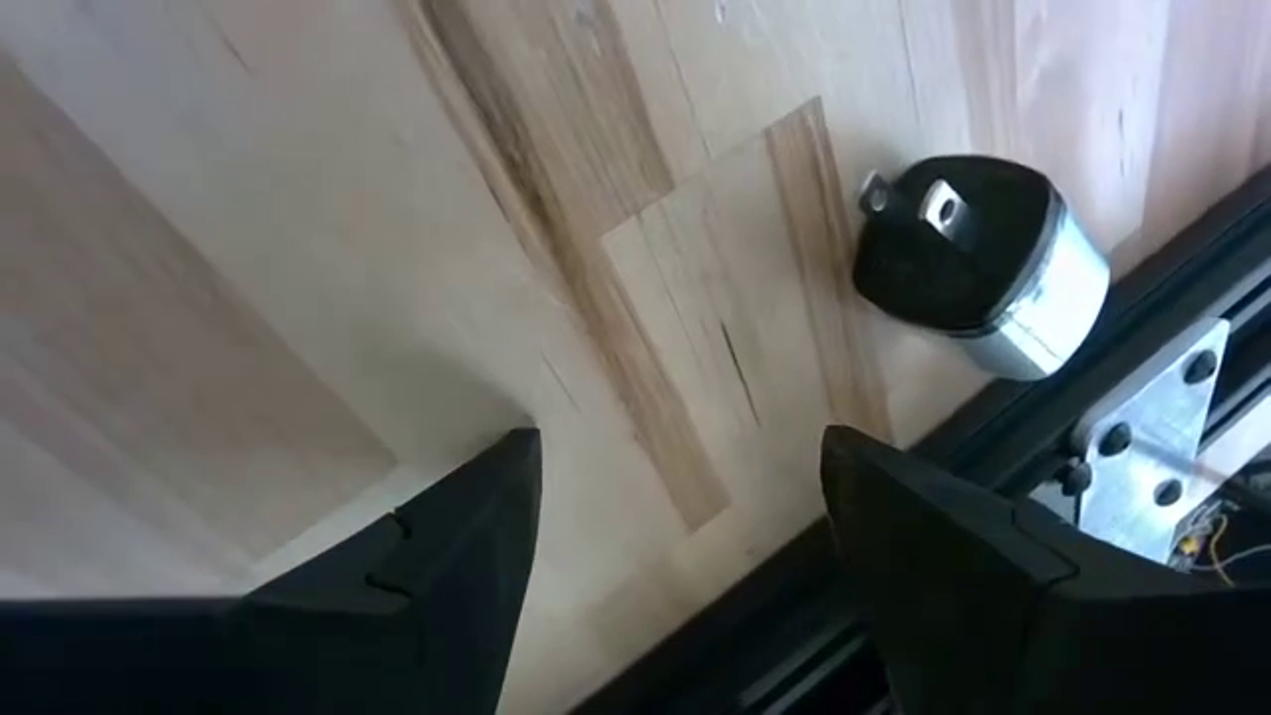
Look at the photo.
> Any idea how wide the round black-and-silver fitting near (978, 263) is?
1.1 inches
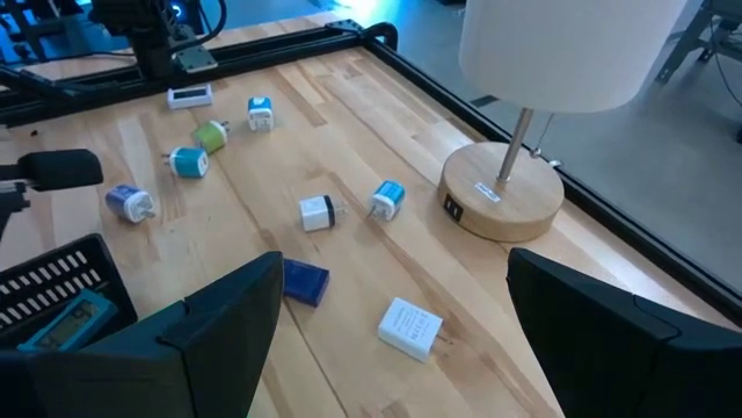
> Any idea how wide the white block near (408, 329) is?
1.9 inches
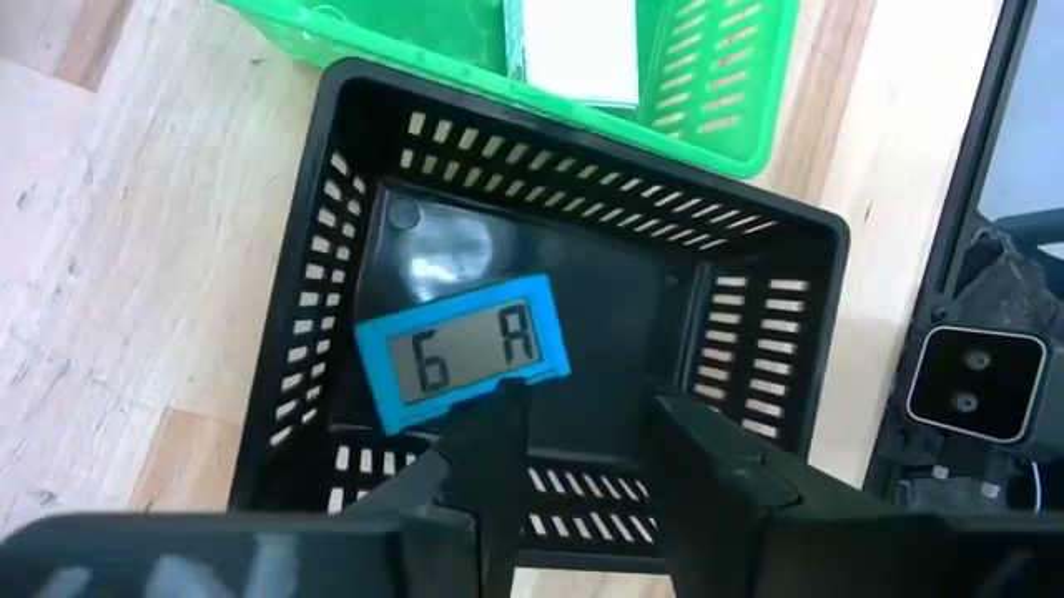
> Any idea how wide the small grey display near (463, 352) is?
0.8 inches
